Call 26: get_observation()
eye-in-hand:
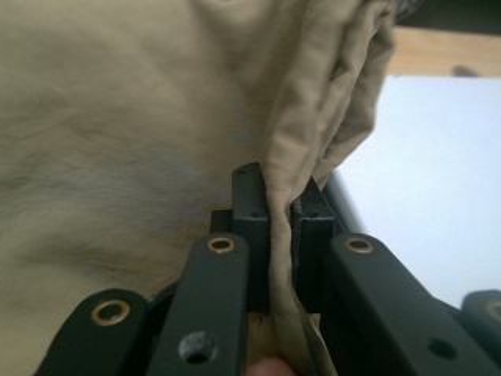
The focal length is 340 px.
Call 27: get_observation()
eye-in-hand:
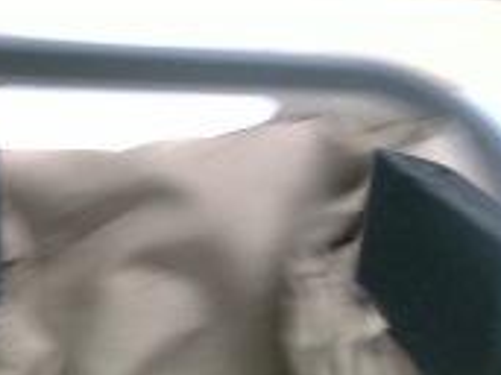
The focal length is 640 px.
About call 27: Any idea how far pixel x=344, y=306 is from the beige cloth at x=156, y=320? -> Approximately 46 millimeters.
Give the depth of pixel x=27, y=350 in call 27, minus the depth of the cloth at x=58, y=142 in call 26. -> -35 millimeters.
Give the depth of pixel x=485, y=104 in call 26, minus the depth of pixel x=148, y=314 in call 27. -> 199 millimeters.
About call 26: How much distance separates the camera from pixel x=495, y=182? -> Approximately 293 millimeters.
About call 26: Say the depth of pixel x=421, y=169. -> Approximately 270 millimeters.
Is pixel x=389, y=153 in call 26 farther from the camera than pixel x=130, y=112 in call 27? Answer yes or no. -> Yes.
